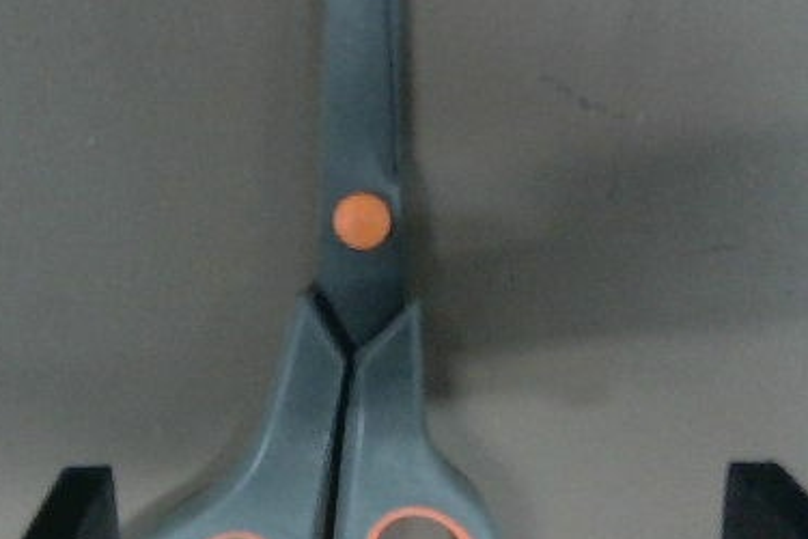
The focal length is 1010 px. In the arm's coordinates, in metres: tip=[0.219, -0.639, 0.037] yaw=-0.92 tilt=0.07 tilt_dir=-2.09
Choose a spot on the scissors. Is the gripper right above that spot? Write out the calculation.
Scissors: pixel (341, 453)
Going straight down, the gripper lands at: (409, 407)
Error right in the picture ≈ -0.013 m
Error up in the picture ≈ -0.010 m
Picture right, in the arm's axes = (cos(yaw), sin(yaw)) = (cos(-0.92), sin(-0.92)) = (0.606, -0.796)
Picture up, in the arm's axes = (-sin(yaw), cos(yaw)) = (0.796, 0.606)
Move = error right * picture right + error up * picture up = -0.013 * (0.606, -0.796) + (-0.010) * (0.796, 0.606) = (-0.016, 0.004) m
Target = tip + move = (0.219, -0.639) + (-0.016, 0.004) = (0.203, -0.635) m
Length of the move = sqrt((-0.016)^2 + 0.004^2) = 0.016 m
Lined up (within 0.02 m)? 0.016 < 0.02, so yes
